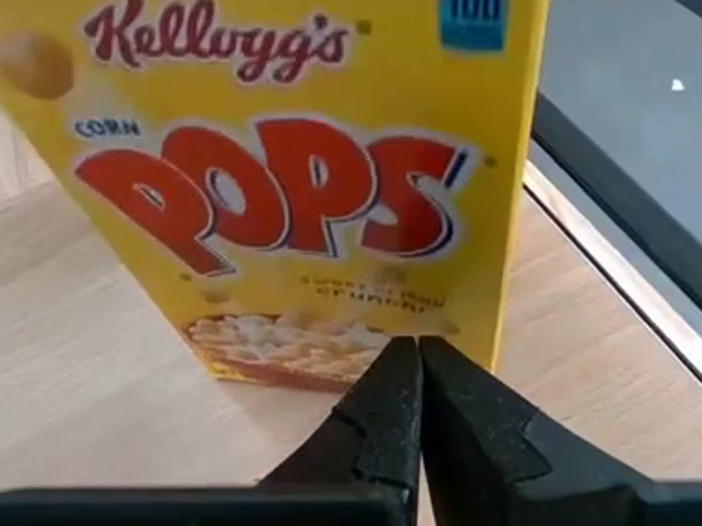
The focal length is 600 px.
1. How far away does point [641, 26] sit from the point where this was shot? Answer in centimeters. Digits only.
167.2
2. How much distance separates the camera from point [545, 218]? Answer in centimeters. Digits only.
17.4
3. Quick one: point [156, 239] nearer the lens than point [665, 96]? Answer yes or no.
yes
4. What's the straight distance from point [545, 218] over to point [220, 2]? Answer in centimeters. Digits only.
12.6
